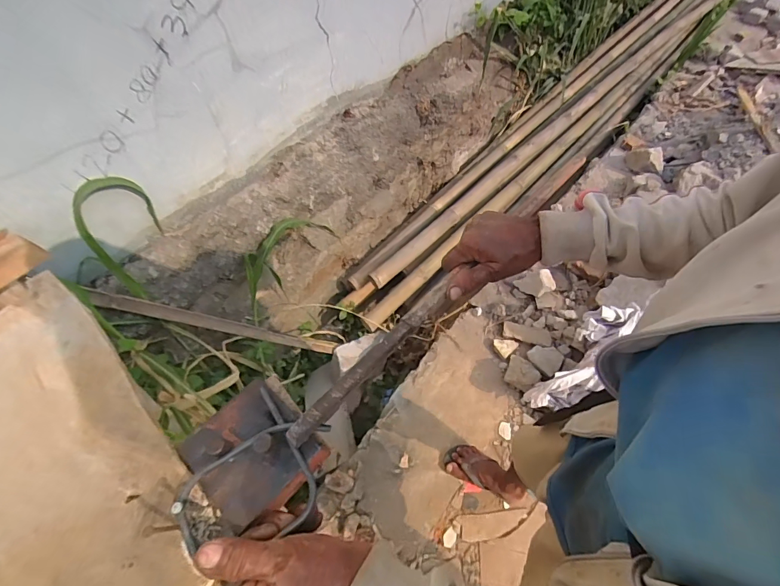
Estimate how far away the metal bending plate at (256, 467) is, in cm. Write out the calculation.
Edges: (198, 487), (301, 412)
Real size ≈ 11.3 cm
Size in pixels = sqrt((301 - 198)^2 + (487 - 412)^2) = 127 px
Focal length ≈ 400 px
Distance = focal length * real size / size in pixels = 400 * 11.3 / 127 = 35.6 cm
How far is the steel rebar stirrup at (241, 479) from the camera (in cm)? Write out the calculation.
Edges: (171, 512), (327, 447)
Real size ≈ 14.5 cm
Size in pixels = sqrt((327 - 171)^2 + (512 - 447)^2) = 169 px
Distance = focal length * real size / size in pixels = 400 * 14.5 / 169 = 34.3 cm
